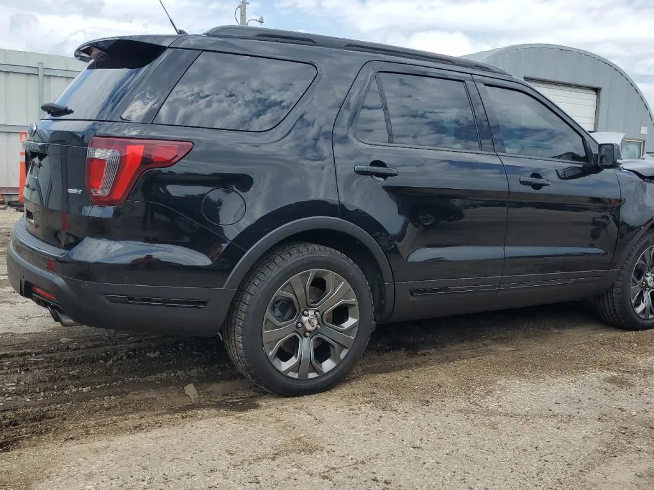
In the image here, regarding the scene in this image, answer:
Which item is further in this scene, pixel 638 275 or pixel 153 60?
pixel 638 275

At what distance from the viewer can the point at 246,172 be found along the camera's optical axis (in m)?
3.36

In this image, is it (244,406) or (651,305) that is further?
(651,305)

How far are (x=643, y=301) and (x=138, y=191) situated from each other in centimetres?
395

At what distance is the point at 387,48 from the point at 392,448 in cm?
232

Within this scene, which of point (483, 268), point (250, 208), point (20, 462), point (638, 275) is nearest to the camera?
point (20, 462)

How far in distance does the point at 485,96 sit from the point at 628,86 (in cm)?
2154

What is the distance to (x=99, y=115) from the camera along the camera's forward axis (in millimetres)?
3336

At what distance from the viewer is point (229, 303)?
11.2ft

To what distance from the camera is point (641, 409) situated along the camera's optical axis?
145 inches

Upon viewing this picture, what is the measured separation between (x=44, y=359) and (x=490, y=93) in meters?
3.22

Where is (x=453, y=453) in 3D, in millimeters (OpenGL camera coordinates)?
(557, -917, -3067)

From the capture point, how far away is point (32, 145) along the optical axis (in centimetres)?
366

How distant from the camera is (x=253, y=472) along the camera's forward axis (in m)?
2.82

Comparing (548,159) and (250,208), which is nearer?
(250,208)

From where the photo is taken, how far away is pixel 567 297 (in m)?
4.90

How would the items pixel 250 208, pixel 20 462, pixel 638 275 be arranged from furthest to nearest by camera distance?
1. pixel 638 275
2. pixel 250 208
3. pixel 20 462

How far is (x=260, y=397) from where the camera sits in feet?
12.0

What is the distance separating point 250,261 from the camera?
134 inches

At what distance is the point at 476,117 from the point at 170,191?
2069 mm

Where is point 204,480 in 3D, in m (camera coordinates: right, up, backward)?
(-0.48, -0.93, -2.74)

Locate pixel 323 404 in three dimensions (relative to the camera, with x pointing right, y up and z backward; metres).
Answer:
(-0.02, -0.82, -3.58)

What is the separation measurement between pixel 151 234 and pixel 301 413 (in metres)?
1.15
